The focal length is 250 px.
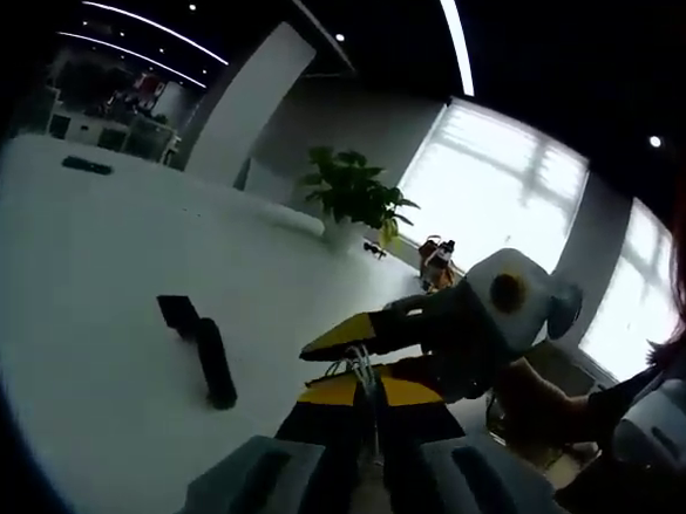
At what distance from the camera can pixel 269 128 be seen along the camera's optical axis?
3.338 metres

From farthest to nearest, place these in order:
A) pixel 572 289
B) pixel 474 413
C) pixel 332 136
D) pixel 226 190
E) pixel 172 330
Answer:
pixel 332 136 → pixel 226 190 → pixel 474 413 → pixel 172 330 → pixel 572 289

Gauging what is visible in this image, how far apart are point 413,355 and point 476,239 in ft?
6.555

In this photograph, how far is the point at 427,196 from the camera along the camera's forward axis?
2.255 meters

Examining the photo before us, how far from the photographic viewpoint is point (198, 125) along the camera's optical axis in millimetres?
2029

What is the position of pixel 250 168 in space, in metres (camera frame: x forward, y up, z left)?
(1.290, 0.510, 0.538)

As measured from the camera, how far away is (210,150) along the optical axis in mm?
2169

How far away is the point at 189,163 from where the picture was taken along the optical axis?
2061mm

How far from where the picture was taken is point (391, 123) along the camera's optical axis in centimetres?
246.1

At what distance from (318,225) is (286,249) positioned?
694 millimetres

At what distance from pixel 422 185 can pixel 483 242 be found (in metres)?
0.816

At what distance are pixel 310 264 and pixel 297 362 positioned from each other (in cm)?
33.1

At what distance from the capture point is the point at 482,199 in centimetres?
198.2

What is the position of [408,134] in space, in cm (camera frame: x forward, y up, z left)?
(236.0, 132.9, -67.8)

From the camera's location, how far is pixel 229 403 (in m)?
0.132

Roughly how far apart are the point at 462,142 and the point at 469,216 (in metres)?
0.796

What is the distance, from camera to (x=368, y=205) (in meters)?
0.808

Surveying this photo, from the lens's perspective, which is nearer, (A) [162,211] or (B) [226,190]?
(A) [162,211]

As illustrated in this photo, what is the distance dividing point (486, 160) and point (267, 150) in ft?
9.424

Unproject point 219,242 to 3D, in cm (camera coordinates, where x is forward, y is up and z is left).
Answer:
(38.0, 2.5, 20.7)

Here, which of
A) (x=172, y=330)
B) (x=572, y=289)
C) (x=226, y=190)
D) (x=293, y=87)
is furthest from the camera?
(x=293, y=87)

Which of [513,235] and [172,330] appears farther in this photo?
[513,235]

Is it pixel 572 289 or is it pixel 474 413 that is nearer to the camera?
pixel 572 289
